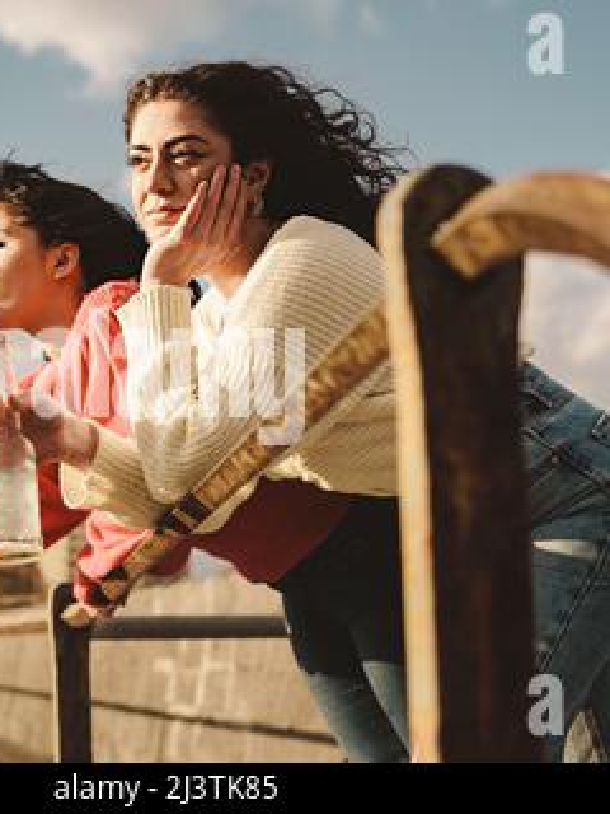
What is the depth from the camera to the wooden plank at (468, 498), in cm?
75.7
